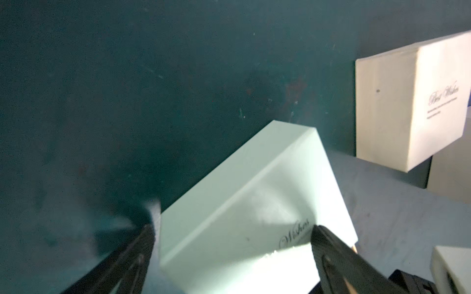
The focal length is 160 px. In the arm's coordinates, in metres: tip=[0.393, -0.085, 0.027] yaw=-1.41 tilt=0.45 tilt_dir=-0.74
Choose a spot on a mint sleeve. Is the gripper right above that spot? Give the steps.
Mint sleeve: pixel (242, 203)
Going straight down, the gripper lands at: (233, 236)
Gap right in the picture ≈ -0.002 m
Gap up in the picture ≈ 0.028 m
Picture right, in the arm's axes = (cos(yaw), sin(yaw)) = (cos(-1.41), sin(-1.41)) = (0.160, -0.987)
Picture up, in the arm's axes = (-sin(yaw), cos(yaw)) = (0.987, 0.160)
Move = gap right * picture right + gap up * picture up = -0.002 * (0.160, -0.987) + 0.028 * (0.987, 0.160) = (0.027, 0.006) m
Target = tip + move = (0.393, -0.085) + (0.027, 0.006) = (0.420, -0.079) m
Distance to move = sqrt(0.027^2 + 0.006^2) = 0.028 m
Lined up (within 0.02 m)? 0.028 >= 0.02, so no
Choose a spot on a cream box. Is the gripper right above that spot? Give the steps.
Cream box: pixel (387, 109)
Going straight down, the gripper lands at: (233, 236)
Gap right in the picture ≈ 0.116 m
Gap up in the picture ≈ 0.067 m
Picture right, in the arm's axes = (cos(yaw), sin(yaw)) = (cos(-1.41), sin(-1.41)) = (0.160, -0.987)
Picture up, in the arm's axes = (-sin(yaw), cos(yaw)) = (0.987, 0.160)
Move = gap right * picture right + gap up * picture up = 0.116 * (0.160, -0.987) + 0.067 * (0.987, 0.160) = (0.085, -0.104) m
Target = tip + move = (0.393, -0.085) + (0.085, -0.104) = (0.478, -0.189) m
Distance to move = sqrt(0.085^2 + (-0.104)^2) = 0.134 m
Lined up (within 0.02 m)? 0.134 >= 0.02, so no
